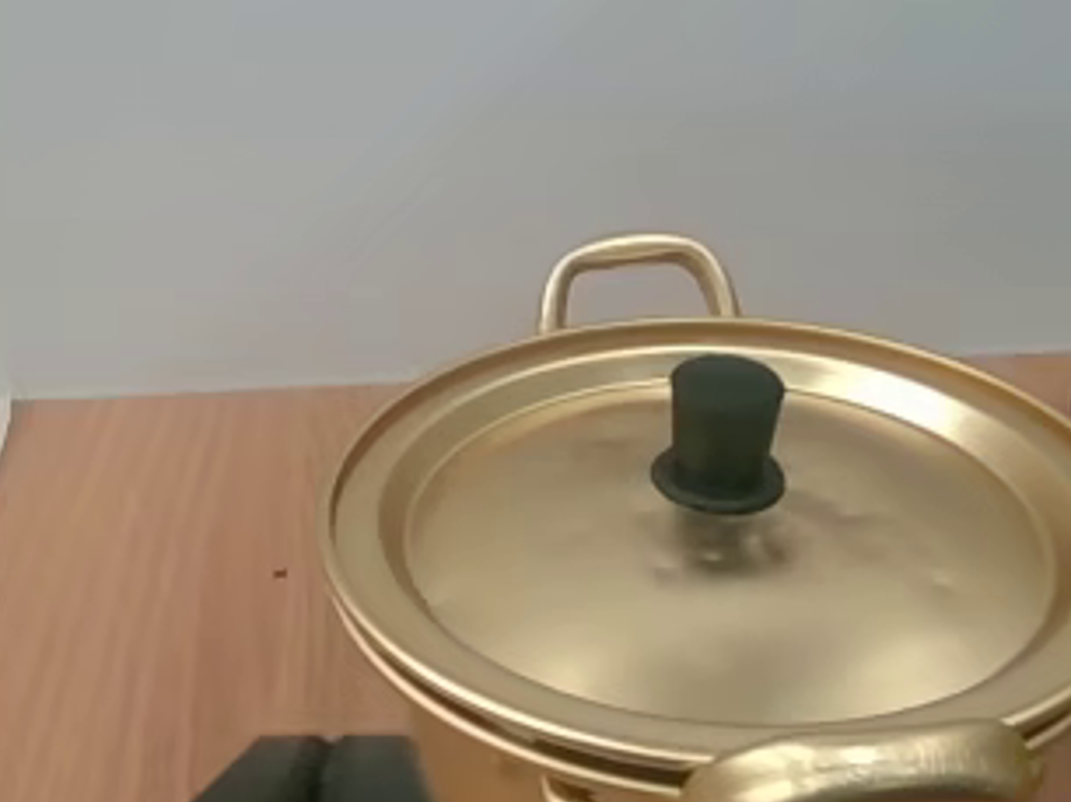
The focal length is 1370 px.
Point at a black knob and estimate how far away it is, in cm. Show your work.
Location: (719, 432)
Endpoints: (716, 516), (721, 355)
Span in the image = √((721 − 716)² + (516 − 355)²) = 161 px
True span ≈ 3.3 cm
Distance = focal length × true span ÷ span in the image = 1370 × 3.3 ÷ 161 = 28.1 cm
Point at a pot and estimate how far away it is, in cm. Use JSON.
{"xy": [736, 670], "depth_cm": 24.2}
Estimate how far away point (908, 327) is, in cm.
50.3
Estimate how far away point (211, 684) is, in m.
0.357
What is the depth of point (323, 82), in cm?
44.9
